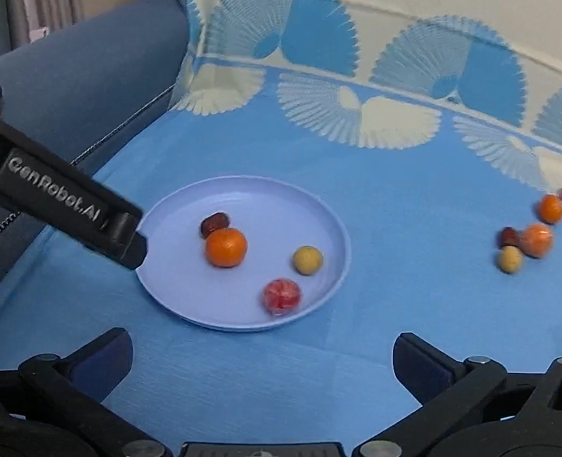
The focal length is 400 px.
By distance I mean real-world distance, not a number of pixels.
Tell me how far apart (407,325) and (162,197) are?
29.4cm

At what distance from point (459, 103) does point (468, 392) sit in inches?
25.48

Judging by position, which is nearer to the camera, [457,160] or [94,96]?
[94,96]

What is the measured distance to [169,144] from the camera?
1.748 ft

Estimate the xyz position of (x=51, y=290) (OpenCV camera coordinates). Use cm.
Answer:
(-21.2, 5.6, 32.8)

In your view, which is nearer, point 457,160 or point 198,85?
point 457,160

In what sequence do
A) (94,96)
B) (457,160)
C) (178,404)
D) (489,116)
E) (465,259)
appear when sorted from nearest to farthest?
(178,404) < (465,259) < (94,96) < (457,160) < (489,116)

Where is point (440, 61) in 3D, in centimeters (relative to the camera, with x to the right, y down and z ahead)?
(26.5, -27.6, 58.9)

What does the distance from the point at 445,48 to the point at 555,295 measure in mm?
429

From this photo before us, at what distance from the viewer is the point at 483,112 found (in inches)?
23.92

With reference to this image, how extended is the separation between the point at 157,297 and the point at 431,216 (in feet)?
1.020

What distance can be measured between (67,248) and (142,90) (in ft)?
0.924

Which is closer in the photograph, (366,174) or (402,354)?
(402,354)

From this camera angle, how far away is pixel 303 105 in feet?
2.041

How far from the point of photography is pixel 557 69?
530 mm

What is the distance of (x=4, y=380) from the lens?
0.075 metres

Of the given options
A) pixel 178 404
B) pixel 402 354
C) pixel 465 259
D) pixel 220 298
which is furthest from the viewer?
pixel 465 259

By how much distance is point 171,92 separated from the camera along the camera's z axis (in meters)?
0.619

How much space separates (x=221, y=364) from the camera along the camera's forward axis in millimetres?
294

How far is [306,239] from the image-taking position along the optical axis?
394 millimetres

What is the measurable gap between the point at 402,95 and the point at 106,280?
0.536m

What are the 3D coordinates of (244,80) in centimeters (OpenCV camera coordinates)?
(-6.1, -25.3, 65.5)

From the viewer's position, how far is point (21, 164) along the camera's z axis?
4.10 inches
